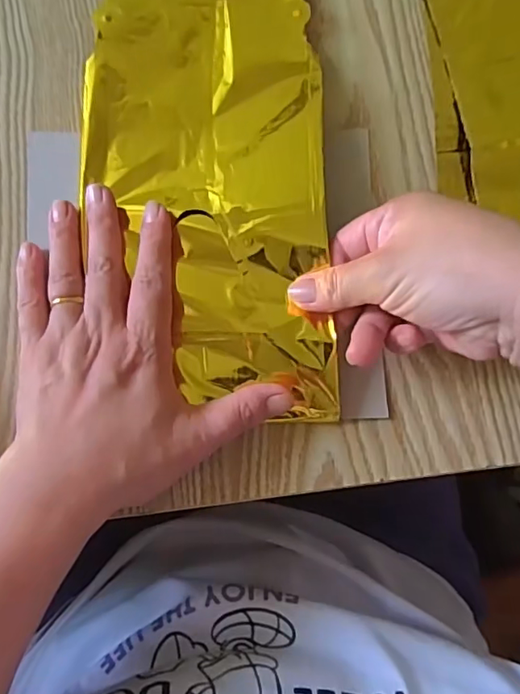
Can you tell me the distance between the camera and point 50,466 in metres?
0.23

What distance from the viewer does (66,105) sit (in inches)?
12.06

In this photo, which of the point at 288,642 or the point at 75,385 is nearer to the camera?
the point at 75,385

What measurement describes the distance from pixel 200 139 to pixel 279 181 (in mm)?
54

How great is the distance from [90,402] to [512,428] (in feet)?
0.73

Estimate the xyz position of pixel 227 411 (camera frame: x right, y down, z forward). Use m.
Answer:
(-0.016, 0.031, 0.263)

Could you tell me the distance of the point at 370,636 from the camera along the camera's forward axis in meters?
0.31

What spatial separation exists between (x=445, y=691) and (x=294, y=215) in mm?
264

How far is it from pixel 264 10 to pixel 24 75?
0.14 m

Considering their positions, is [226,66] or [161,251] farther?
[226,66]

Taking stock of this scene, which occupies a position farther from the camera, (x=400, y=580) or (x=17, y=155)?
(x=400, y=580)

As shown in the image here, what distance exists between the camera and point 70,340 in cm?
26.2

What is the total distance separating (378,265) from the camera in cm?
24.8

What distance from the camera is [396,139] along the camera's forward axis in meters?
0.33

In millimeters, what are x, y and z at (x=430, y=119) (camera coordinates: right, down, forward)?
(97, -131, 329)

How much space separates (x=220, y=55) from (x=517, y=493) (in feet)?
3.50

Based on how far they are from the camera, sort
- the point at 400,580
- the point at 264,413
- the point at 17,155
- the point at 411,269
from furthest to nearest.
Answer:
the point at 400,580, the point at 17,155, the point at 264,413, the point at 411,269

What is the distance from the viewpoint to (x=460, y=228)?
22.9cm

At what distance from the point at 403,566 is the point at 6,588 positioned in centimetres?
30.7

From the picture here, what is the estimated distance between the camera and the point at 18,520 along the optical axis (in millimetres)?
221

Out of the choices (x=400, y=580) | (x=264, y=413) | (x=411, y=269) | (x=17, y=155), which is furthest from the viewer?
(x=400, y=580)

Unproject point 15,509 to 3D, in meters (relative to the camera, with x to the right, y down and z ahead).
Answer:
(-0.105, 0.070, 0.224)

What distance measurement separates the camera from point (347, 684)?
29.4cm
